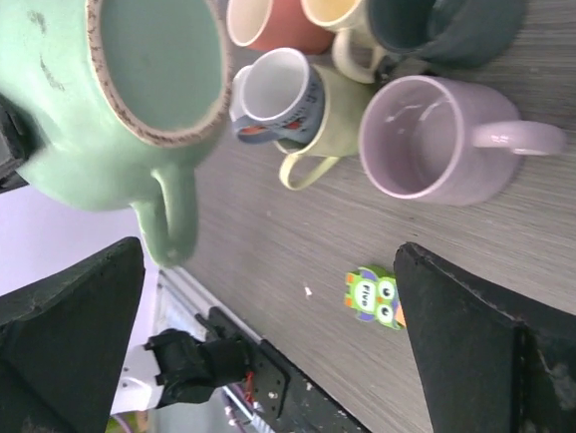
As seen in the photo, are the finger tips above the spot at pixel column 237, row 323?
yes
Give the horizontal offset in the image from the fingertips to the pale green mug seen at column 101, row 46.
left by 3.9 cm
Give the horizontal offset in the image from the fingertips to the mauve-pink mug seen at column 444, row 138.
right by 15.4 cm
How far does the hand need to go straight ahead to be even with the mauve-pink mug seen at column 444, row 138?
20.6 cm
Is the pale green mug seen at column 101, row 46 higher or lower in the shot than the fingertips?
higher
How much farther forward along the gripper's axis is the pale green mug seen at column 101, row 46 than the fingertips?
1.3 cm
